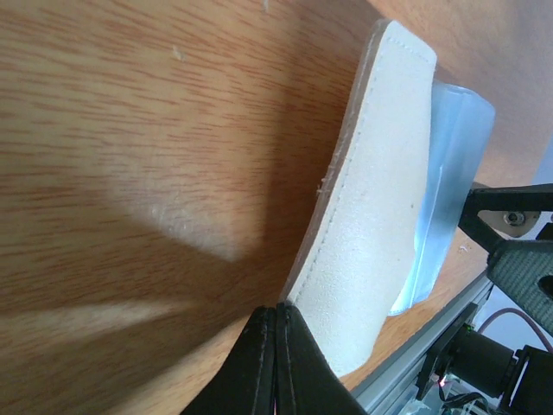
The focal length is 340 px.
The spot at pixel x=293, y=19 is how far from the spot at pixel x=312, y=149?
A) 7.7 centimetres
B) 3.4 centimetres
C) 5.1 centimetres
B)
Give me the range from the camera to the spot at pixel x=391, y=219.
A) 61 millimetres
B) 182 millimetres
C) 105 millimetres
C)
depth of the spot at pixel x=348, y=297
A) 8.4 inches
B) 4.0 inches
B)
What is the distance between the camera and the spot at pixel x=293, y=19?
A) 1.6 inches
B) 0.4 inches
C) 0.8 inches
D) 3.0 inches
D)
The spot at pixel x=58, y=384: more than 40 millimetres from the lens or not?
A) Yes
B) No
A)
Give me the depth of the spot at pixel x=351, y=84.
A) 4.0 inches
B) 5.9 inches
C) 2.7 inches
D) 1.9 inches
A)
